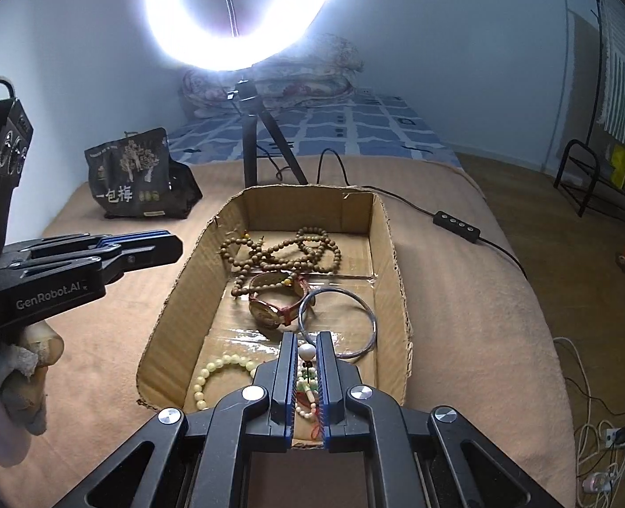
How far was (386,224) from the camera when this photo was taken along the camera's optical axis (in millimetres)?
251

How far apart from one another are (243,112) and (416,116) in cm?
84.5

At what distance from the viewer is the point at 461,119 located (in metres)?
1.323

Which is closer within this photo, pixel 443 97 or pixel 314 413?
pixel 314 413

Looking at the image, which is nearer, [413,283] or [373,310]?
[373,310]

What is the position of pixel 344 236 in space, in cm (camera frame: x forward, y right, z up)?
(33.0, 3.8, 2.1)

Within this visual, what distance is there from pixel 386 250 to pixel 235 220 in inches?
6.96

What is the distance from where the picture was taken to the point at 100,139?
0.605m

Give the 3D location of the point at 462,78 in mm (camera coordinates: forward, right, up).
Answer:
(1148, 857, 1015)

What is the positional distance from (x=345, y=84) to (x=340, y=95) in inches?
1.99

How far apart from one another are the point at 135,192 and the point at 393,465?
0.484m

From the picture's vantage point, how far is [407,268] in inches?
11.43

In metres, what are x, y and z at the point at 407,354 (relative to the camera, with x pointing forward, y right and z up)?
(0.150, 0.058, -0.060)

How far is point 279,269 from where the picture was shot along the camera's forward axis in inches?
10.25

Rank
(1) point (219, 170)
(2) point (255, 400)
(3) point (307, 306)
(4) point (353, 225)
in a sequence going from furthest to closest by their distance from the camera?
(1) point (219, 170) → (4) point (353, 225) → (3) point (307, 306) → (2) point (255, 400)

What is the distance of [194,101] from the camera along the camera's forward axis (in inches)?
37.92

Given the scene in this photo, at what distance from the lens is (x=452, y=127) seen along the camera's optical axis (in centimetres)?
137.0

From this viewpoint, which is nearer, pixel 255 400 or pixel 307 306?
pixel 255 400

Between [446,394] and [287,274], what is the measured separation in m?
0.181

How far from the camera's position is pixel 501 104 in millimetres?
1176

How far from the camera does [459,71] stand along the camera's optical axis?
1.123 meters

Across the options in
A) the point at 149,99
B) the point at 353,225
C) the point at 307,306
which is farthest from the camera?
the point at 149,99

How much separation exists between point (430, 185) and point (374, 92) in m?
1.182
